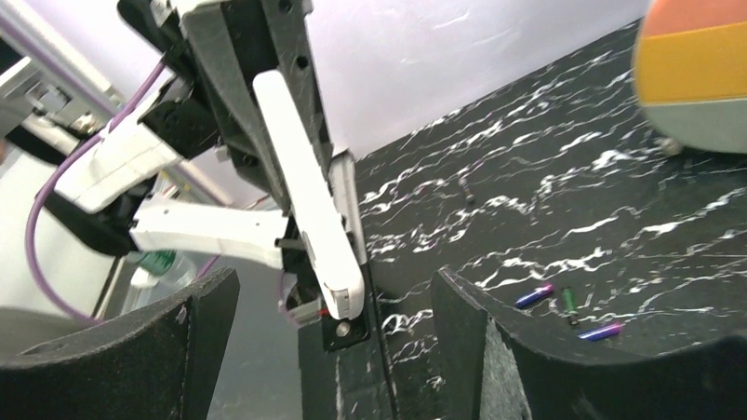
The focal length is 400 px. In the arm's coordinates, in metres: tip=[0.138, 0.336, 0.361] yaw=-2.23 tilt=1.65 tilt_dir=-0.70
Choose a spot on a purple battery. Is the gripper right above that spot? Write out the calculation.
Purple battery: pixel (528, 298)
Spot straight below the gripper: (350, 296)
Error right in the image ≈ 0.066 m
Error up in the image ≈ 0.174 m
Image right, in the arm's axes = (cos(yaw), sin(yaw)) = (cos(-2.23), sin(-2.23)) = (-0.612, -0.790)
Image up, in the arm's axes = (-sin(yaw), cos(yaw)) = (0.790, -0.612)
Move = error right · image right + error up · image up = 0.066 · (-0.612, -0.790) + 0.174 · (0.790, -0.612) = (0.097, -0.159) m
New position = tip + move = (0.138, 0.336) + (0.097, -0.159) = (0.235, 0.177) m
Length of the move = √(0.097² + (-0.159)²) = 0.186 m
Lined up (within 0.02 m)? 0.186 ≥ 0.02, so no
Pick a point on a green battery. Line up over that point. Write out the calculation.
Green battery: pixel (567, 293)
Spot straight below the gripper: (350, 296)
Error right in the image ≈ 0.106 m
Error up in the image ≈ 0.165 m
Image right, in the arm's axes = (cos(yaw), sin(yaw)) = (cos(-2.23), sin(-2.23)) = (-0.612, -0.790)
Image up, in the arm's axes = (-sin(yaw), cos(yaw)) = (0.790, -0.612)
Move = error right · image right + error up · image up = 0.106 · (-0.612, -0.790) + 0.165 · (0.790, -0.612) = (0.065, -0.185) m
New position = tip + move = (0.138, 0.336) + (0.065, -0.185) = (0.203, 0.151) m
Length of the move = √(0.065² + (-0.185)²) = 0.196 m
Already lined up (within 0.02 m)? 0.196 ≥ 0.02, so no
